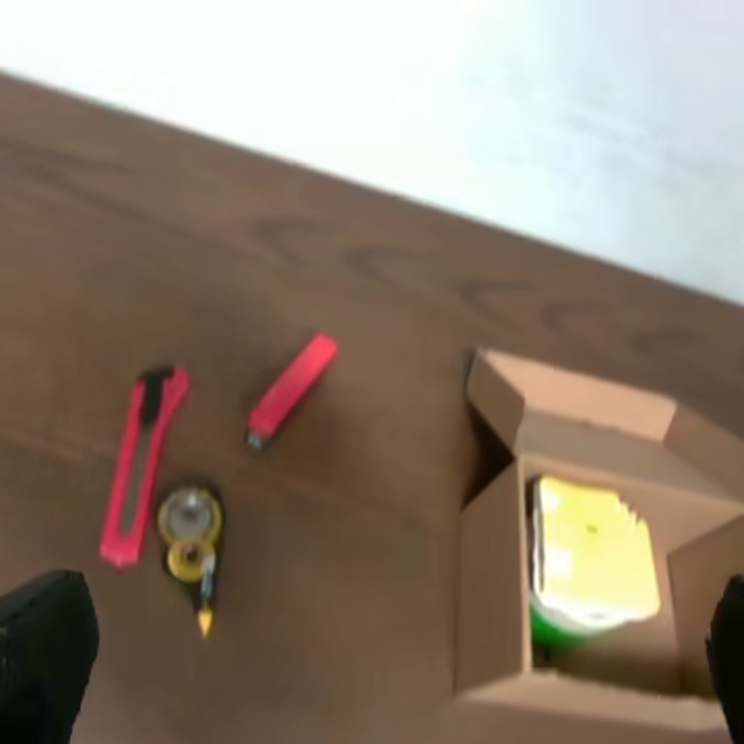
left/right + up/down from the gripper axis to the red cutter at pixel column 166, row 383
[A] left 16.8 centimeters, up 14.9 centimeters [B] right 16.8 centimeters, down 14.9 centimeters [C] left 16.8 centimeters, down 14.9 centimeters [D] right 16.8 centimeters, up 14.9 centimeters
[C] left 16.8 centimeters, down 14.9 centimeters
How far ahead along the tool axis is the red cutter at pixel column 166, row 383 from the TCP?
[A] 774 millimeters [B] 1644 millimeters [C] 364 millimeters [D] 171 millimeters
[C] 364 millimeters
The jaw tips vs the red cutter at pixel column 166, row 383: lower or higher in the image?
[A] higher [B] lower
[B] lower
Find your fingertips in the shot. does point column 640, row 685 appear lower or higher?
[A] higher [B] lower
[B] lower
